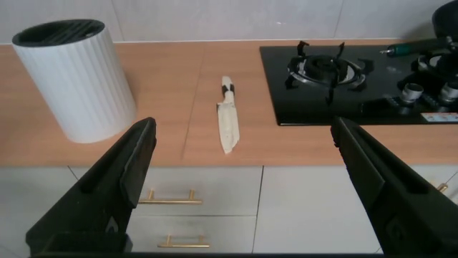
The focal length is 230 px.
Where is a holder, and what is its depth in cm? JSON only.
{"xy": [77, 79], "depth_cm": 38.3}
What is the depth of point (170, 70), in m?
0.692
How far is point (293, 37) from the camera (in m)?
0.869
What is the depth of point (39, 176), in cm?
47.5
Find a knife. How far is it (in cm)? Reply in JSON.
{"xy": [228, 123], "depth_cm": 48.7}
